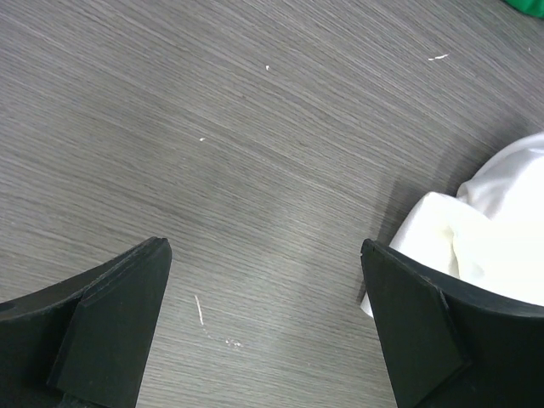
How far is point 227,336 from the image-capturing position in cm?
25.5

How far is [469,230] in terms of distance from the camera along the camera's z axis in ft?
0.80

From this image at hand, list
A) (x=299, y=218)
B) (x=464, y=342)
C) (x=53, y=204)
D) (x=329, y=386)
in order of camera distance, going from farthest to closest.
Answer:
(x=329, y=386)
(x=299, y=218)
(x=53, y=204)
(x=464, y=342)

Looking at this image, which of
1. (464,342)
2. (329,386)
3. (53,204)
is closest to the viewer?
(464,342)

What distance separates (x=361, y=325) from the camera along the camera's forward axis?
0.957 feet

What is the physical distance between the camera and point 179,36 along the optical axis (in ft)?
0.74

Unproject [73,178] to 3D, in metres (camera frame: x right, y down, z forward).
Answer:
(-0.129, -0.017, 0.214)

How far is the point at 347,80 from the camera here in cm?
26.7

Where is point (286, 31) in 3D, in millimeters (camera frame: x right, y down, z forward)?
(11, -131, 248)

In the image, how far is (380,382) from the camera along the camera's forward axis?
0.998 feet

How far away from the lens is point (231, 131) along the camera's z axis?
0.24 metres

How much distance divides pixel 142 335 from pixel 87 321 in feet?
0.13

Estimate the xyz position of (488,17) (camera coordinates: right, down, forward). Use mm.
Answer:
(199, -174, 305)

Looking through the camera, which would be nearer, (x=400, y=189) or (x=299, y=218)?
(x=299, y=218)

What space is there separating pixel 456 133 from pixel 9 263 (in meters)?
0.36

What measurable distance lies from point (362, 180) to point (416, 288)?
192 mm

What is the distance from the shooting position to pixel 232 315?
0.26 meters

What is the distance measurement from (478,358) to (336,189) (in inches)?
8.26

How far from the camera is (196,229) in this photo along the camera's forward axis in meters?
0.24

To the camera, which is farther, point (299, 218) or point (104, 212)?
point (299, 218)

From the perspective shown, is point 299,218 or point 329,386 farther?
point 329,386

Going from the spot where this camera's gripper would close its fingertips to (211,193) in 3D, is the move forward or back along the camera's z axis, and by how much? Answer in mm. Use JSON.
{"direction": "forward", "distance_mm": 92}

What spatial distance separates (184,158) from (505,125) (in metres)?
0.31

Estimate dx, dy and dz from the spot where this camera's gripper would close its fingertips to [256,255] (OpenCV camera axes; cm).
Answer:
(-0.9, 2.0, 10.7)

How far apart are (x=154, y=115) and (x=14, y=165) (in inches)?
3.52

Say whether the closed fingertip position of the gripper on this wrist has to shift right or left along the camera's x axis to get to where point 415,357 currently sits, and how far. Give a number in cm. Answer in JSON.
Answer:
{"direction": "right", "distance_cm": 4.5}

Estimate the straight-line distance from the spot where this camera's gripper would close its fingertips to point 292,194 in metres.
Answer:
0.12
